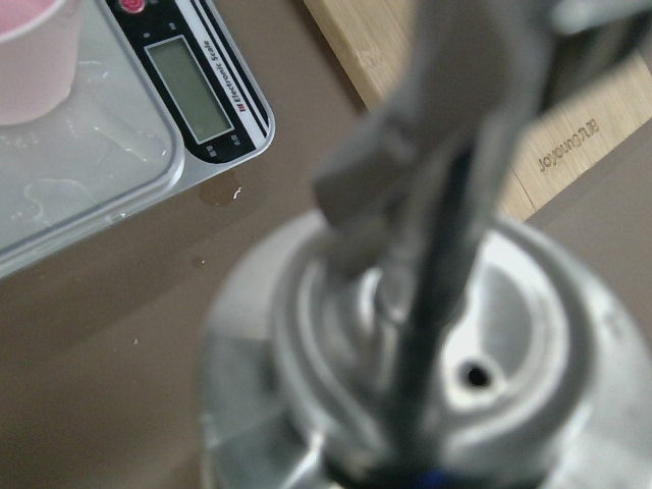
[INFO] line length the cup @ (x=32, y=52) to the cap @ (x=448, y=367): 14.7 centimeters
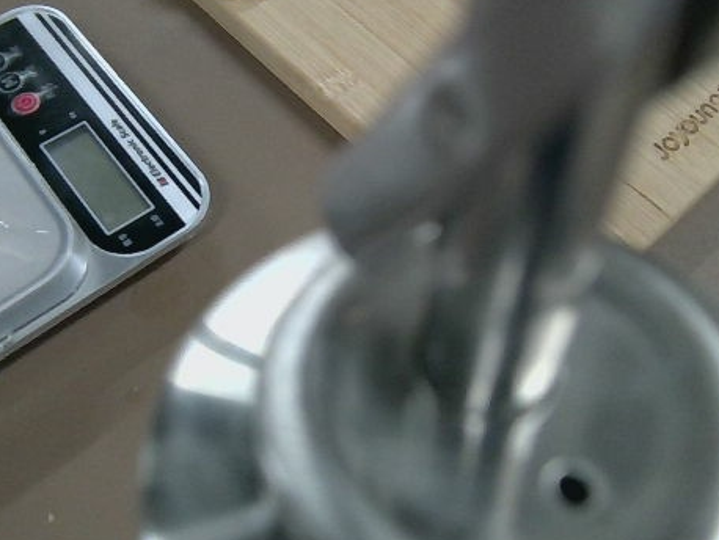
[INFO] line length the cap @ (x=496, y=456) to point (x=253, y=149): 24.5 centimeters
